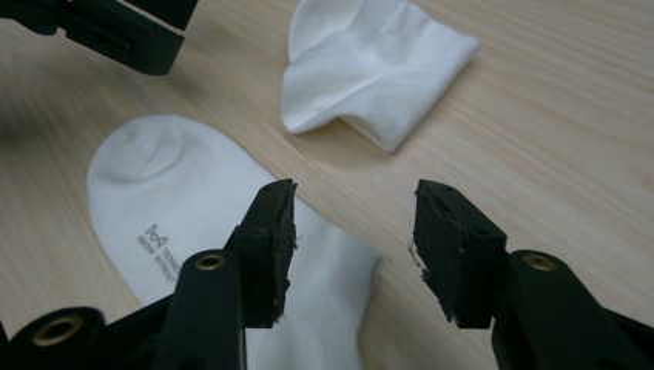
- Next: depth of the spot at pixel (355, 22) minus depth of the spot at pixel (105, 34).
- 1.7 inches
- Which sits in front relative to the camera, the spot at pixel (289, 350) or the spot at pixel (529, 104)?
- the spot at pixel (289, 350)
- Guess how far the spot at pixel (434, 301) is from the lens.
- 5.2 inches
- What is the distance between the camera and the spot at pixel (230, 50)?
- 8.5 inches
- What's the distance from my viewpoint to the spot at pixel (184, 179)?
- 6.8 inches
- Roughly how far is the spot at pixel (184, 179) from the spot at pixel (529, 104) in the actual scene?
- 7.2 inches
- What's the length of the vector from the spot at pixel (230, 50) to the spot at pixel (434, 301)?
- 7.4 inches
